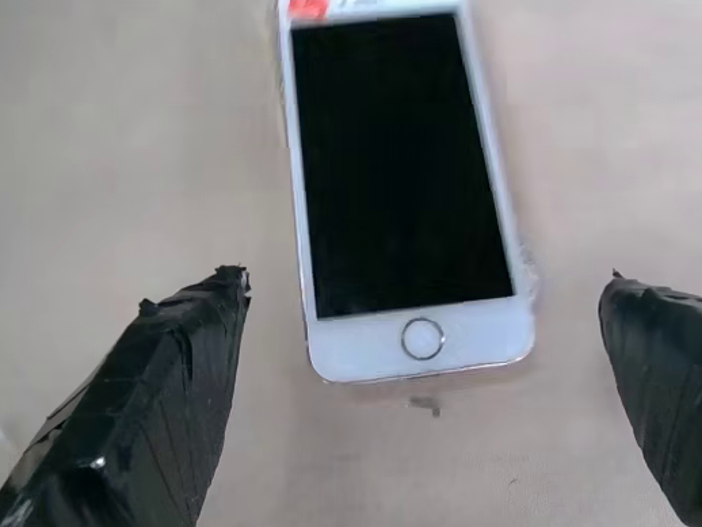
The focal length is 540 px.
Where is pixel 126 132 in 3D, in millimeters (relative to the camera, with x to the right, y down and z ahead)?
(-72, -43, 174)

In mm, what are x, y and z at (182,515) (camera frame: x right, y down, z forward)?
(-23, 34, 73)

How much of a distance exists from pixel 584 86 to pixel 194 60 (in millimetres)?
130

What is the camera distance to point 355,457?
0.468 ft

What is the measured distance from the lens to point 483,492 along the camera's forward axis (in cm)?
14.0

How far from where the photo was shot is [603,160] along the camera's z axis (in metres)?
0.163

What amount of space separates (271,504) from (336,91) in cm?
12.1

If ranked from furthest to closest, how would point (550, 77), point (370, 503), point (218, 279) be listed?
point (550, 77)
point (370, 503)
point (218, 279)

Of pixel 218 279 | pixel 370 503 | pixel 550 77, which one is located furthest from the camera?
pixel 550 77

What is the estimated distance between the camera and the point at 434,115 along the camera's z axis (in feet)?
0.537

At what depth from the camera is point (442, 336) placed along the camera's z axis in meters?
0.149

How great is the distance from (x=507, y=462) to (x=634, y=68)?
0.132 metres

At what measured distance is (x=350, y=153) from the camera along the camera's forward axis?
0.525 ft

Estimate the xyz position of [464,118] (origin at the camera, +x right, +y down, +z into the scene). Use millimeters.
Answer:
(35, -45, 164)

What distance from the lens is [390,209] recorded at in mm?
154

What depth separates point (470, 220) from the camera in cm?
15.5

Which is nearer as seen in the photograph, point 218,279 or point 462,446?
point 218,279

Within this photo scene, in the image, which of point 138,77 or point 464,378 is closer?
point 464,378

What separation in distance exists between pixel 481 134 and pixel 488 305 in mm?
53

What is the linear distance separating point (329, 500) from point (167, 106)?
13.1 cm

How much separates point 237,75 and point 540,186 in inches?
4.13

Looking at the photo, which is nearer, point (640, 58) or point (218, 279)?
point (218, 279)

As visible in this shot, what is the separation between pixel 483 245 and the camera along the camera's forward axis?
0.153 m
